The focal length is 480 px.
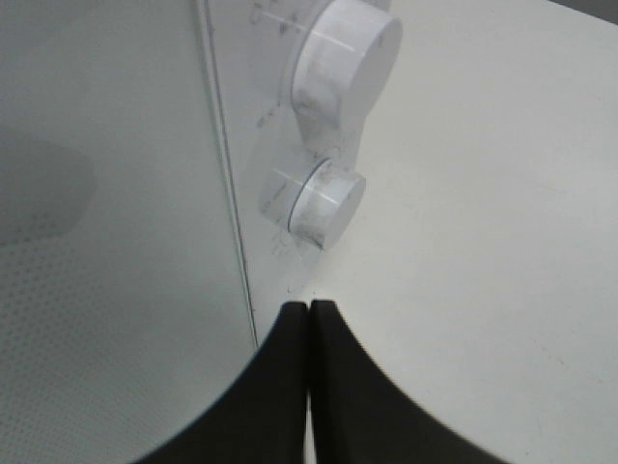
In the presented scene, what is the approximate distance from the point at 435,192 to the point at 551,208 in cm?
9.4

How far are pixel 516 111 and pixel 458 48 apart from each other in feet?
0.321

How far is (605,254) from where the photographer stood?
14.55 inches

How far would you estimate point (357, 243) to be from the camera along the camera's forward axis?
0.376 metres

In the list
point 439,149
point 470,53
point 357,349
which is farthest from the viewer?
point 470,53

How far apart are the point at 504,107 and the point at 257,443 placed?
0.453 metres

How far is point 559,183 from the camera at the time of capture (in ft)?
1.331

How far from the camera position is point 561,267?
14.37 inches

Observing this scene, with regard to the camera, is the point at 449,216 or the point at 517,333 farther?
the point at 449,216

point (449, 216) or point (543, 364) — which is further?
point (449, 216)

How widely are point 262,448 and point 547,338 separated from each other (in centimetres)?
33.1

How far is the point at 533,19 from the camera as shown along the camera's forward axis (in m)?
0.529

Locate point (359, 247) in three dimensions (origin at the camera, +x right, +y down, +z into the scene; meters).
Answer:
(0.041, 0.029, 0.374)

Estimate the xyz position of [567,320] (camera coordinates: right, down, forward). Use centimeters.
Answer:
(18.6, 7.8, 34.3)

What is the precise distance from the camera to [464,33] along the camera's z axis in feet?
1.682

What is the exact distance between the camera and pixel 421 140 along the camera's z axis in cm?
42.9

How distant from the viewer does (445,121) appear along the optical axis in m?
0.442

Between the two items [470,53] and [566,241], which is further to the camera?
[470,53]

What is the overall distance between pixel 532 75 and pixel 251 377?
486 millimetres

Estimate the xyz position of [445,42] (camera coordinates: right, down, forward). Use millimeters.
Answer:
(145, -177, 503)

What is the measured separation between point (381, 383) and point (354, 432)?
1.6 cm

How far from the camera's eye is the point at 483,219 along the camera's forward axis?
38.7cm

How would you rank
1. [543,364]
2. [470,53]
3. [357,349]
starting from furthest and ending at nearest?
[470,53] → [543,364] → [357,349]
